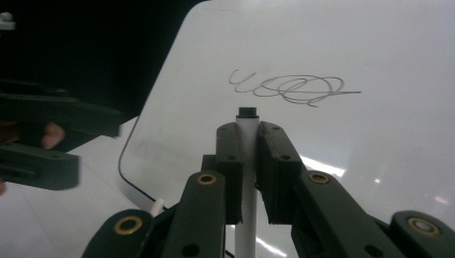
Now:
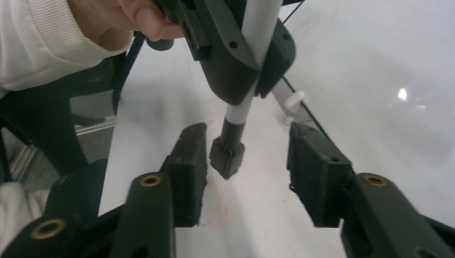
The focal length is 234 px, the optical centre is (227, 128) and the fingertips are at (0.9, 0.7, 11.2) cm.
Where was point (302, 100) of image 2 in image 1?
[163, 206]
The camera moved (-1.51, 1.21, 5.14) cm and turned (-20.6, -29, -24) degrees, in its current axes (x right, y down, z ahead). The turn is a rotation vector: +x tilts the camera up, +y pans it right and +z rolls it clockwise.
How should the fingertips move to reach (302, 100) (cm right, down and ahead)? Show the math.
Match in image 1: (163, 206)
Lens distortion: small
Without the rotation = (163, 206) rotated by (20.6, 29, 24) degrees = (275, 113)
Disparity in x = 275 − 302 = -27 px
Pixels from centre = 275 − 227 = 48 px
Depth = (focal length × move right − pixels from centre × move ahead) / disparity = (234 × (-1.51) − 48 × 5.14) / (-27) = (-353.34 − 246.72) / (-27) = -600.06 / (-27) = 22.2 cm
Right of the camera = (x − centre x) × depth / focal length = (302 − 227) × 22.2 / 234 = 7.1 cm
Down from the camera = (y − centre y) × depth / focal length = (100 − 128) × 22.2 / 234 = -2.7 cm
From the fingertips = (right, down, depth) − fingertips = (7.1, -2.7, 22.2) − (0.9, 0.7, 11.2) = (6.2, -3.4, 11.0) cm
Would closing now pinch that exact spot? no
